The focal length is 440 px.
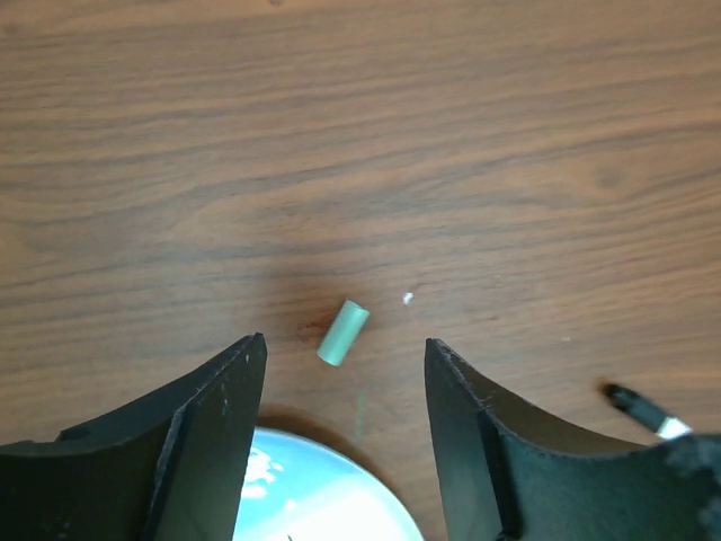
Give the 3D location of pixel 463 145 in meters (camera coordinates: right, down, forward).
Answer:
(0.047, -0.063, 0.216)

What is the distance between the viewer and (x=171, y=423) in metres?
0.078

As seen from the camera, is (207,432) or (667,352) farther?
(667,352)

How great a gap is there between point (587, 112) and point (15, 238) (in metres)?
0.280

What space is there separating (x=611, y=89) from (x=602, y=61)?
1.5cm

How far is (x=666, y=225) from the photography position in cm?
23.0

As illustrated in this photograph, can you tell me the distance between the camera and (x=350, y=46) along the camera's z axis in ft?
0.678

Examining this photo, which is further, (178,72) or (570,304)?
(570,304)

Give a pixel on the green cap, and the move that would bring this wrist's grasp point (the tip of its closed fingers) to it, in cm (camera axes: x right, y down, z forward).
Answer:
(344, 331), offset (-0.3, 0.3, 5.9)

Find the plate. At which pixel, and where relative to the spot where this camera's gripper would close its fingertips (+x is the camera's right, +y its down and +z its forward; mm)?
(317, 500), offset (-16, 84, 61)

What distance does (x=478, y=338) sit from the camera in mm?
222

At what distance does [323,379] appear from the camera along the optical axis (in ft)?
0.704

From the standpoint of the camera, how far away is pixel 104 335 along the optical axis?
7.95 inches

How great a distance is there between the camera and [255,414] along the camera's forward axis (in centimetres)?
13.4

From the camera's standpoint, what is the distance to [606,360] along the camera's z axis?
0.231 metres

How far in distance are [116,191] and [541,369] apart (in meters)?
0.224

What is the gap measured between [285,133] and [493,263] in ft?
0.392

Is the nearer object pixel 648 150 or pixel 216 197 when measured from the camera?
pixel 216 197

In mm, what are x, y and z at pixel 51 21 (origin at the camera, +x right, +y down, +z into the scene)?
(-140, -111, 192)

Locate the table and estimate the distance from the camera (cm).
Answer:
(361, 135), 21.0 cm
